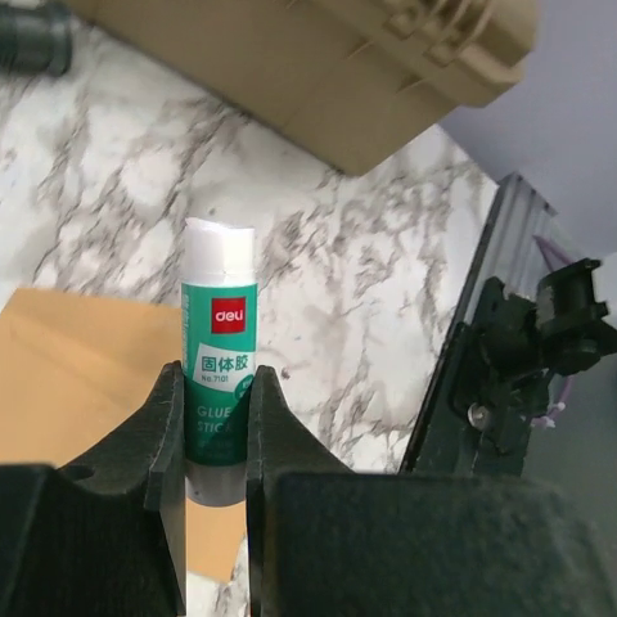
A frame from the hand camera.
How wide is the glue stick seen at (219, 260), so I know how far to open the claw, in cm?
1.8 cm

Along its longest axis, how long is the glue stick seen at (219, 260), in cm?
7.1 cm

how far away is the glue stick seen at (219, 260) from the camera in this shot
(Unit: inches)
4.7 in

